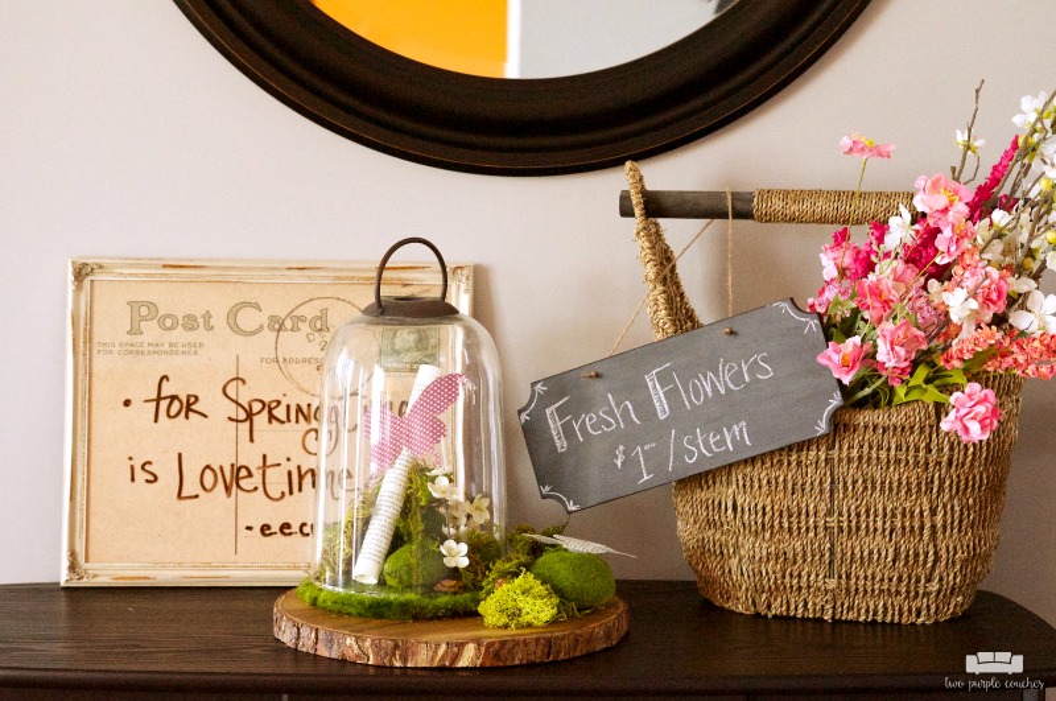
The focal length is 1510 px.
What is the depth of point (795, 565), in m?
1.28
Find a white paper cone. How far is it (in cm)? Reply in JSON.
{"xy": [390, 499], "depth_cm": 123.3}
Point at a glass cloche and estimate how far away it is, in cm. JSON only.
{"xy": [409, 460], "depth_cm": 125.0}
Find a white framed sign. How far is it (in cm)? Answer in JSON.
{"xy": [203, 413], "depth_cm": 141.2}
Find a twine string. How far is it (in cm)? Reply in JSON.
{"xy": [680, 255], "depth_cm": 142.4}
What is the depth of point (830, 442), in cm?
126.0
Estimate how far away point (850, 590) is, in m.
1.27
